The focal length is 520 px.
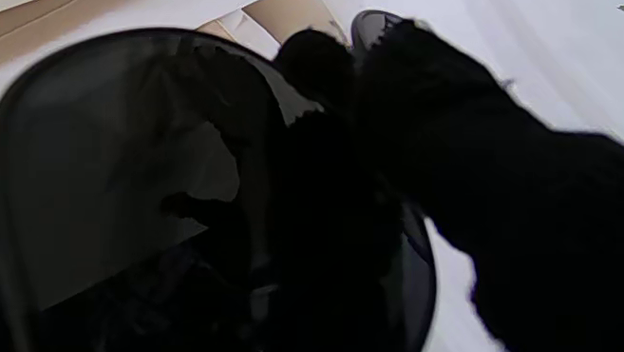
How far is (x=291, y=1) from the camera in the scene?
543 millimetres

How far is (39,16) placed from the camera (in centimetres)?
40.2

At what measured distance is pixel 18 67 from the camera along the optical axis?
387 mm

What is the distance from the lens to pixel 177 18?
0.46 meters

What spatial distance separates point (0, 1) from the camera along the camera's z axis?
36.1cm

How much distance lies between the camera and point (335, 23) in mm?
570

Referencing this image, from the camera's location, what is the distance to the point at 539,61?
688 mm

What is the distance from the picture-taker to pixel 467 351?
1.881ft

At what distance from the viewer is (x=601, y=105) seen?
27.94 inches
